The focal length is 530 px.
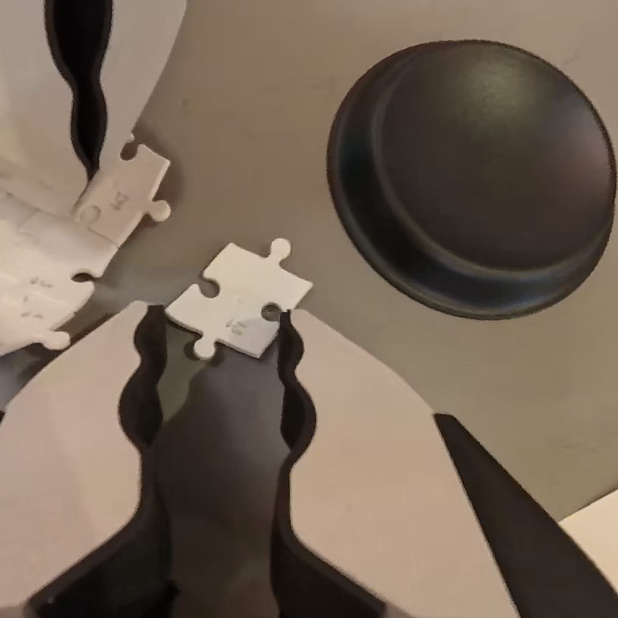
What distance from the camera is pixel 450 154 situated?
0.165 m

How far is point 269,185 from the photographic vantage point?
0.531 feet

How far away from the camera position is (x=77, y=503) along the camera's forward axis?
68mm

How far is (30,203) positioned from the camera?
13.4cm

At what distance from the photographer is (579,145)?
6.93 inches

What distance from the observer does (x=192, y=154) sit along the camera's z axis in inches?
6.22

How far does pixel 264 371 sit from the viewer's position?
0.480ft

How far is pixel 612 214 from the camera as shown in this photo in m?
0.186

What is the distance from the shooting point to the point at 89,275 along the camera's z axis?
0.139 metres
